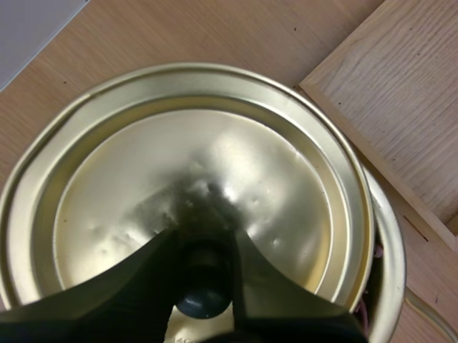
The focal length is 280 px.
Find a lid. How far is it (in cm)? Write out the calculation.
Position in the image: (164, 137)
Opposite edges: (7, 184), (366, 187)
Span in the image = sqrt((366 - 7)^2 + (187 - 184)^2) = 359 px
Actual span: about 16.3 cm
Depth = focal length * actual span / span in the image = 280 * 16.3 / 359 = 12.7 cm
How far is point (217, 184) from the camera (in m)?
0.135
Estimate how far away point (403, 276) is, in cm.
14.4
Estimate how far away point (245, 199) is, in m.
0.136
